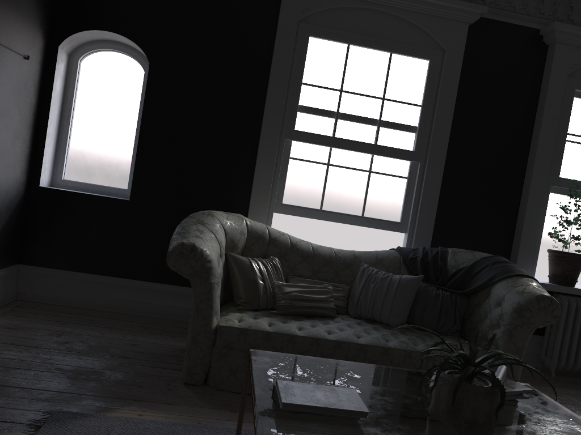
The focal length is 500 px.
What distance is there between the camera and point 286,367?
2.22 metres

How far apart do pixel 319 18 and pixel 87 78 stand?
2368mm

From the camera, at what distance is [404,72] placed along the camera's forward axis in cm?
494

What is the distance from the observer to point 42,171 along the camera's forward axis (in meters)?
4.74

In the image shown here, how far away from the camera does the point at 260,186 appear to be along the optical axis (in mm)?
4795

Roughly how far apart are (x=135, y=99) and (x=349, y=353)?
132 inches

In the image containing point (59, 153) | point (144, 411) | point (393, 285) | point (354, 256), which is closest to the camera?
point (144, 411)

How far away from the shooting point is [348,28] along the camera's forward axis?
4.84 m

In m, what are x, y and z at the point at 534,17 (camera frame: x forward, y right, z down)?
(5.11, 2.48, -2.14)

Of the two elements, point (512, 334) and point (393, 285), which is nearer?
point (512, 334)

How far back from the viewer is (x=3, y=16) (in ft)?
12.3

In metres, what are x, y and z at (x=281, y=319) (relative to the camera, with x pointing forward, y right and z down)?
(3.66, -0.07, 0.67)

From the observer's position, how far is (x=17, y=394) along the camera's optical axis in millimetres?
2794

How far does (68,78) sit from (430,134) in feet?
11.9

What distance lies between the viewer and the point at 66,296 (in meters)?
4.76

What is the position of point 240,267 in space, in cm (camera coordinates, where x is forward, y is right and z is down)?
(387, -38, 30)

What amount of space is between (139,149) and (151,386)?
2.43m

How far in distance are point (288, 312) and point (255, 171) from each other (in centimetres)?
158

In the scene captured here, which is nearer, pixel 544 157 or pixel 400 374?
pixel 400 374

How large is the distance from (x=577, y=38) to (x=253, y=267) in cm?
397

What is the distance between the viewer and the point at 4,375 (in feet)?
9.85

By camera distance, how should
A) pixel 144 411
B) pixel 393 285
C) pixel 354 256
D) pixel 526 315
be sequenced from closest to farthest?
pixel 144 411 < pixel 526 315 < pixel 393 285 < pixel 354 256

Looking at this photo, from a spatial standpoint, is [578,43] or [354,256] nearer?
[354,256]
